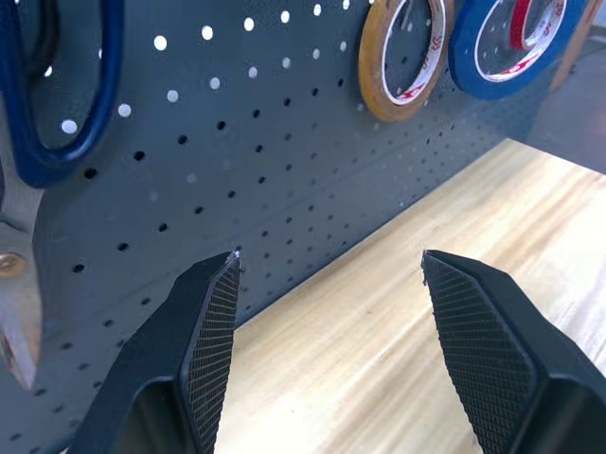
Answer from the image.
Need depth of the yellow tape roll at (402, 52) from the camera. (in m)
0.273 m.
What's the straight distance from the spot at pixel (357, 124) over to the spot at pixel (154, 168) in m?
About 0.160 m.
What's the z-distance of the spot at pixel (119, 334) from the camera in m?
That's 0.236 m.
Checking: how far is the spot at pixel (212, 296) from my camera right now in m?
Roughly 0.078 m.
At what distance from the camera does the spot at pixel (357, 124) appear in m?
Roughly 0.285 m.
